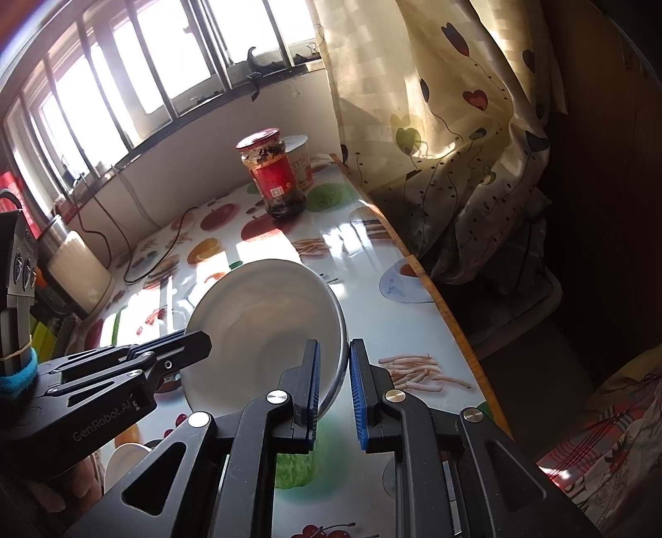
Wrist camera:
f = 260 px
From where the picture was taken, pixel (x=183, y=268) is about 38.3 cm away.
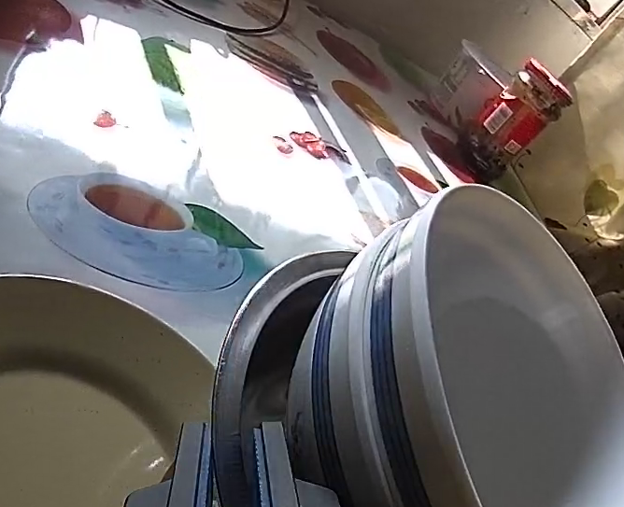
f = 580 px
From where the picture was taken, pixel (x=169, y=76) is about 36.9 cm away.
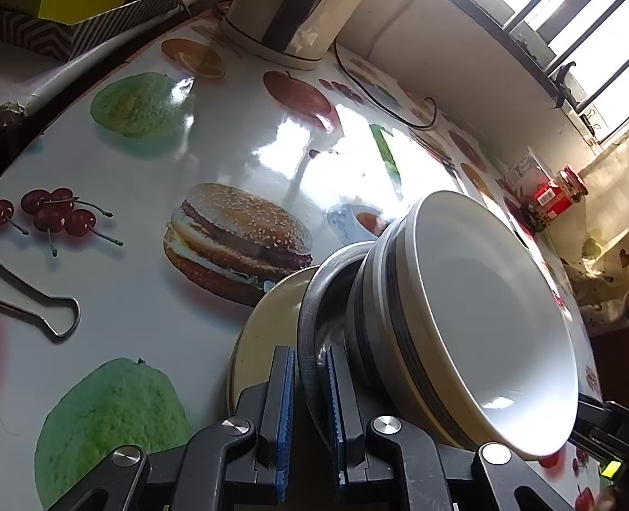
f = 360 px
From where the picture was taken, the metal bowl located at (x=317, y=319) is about 13.2 cm away.
